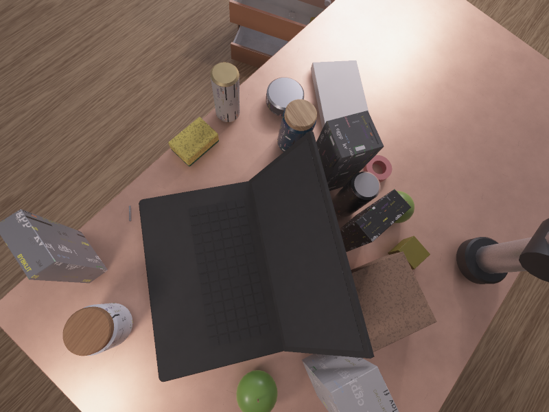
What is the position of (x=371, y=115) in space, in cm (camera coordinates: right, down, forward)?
(23.0, -21.5, 74.1)

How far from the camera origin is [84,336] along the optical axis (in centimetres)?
47.4

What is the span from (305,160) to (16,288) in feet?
1.861

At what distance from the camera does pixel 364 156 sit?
1.684 feet

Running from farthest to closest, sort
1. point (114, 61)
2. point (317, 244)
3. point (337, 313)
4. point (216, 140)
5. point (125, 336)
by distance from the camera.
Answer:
point (114, 61), point (216, 140), point (125, 336), point (317, 244), point (337, 313)

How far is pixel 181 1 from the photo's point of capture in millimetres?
1660

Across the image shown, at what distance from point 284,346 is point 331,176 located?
32.2cm

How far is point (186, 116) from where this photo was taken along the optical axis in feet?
4.876

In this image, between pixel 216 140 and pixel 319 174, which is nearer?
pixel 319 174

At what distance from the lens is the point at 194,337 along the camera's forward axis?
0.566m

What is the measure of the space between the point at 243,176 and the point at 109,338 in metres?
0.376

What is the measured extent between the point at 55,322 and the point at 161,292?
191 mm

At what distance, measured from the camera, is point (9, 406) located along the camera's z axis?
111.8 centimetres

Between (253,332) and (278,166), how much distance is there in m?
0.307

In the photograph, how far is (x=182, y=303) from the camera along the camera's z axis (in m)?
0.579

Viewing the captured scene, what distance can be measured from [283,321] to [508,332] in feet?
4.348

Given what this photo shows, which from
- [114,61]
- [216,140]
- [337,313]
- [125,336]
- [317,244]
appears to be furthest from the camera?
[114,61]

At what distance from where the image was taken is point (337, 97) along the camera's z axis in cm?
71.7

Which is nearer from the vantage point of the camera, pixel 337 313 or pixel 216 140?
pixel 337 313

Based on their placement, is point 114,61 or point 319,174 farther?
point 114,61

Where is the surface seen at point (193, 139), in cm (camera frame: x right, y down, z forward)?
(-16.7, -13.6, 64.4)

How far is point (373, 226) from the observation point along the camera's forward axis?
18.84 inches

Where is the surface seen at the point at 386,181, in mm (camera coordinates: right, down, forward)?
(249, -54, 699)
